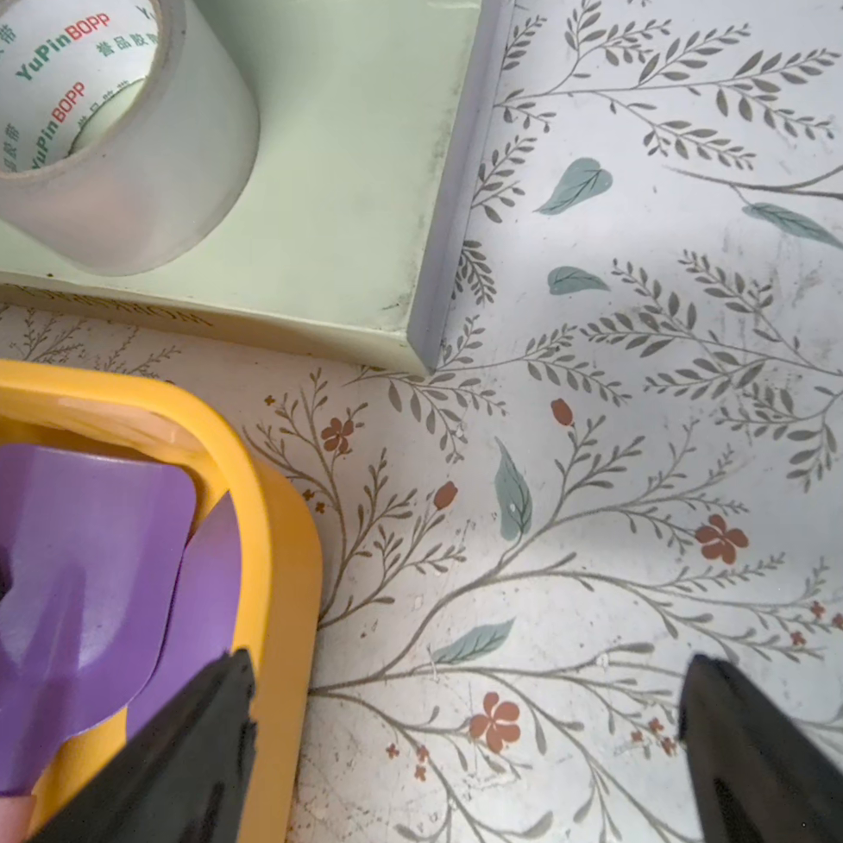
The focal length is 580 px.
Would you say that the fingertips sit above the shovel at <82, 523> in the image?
No.
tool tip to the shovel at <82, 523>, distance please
The shovel at <82, 523> sits 178 mm from the gripper's fingertips.
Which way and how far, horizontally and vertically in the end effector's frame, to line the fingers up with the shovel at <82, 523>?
In the tool frame, pointing the fingers straight at the shovel at <82, 523> calls for a shift of 140 mm to the left and 52 mm down.
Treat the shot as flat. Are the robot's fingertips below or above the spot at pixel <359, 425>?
In the shot, the robot's fingertips are below the spot at pixel <359, 425>.
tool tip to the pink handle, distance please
The pink handle sits 193 mm from the gripper's fingertips.
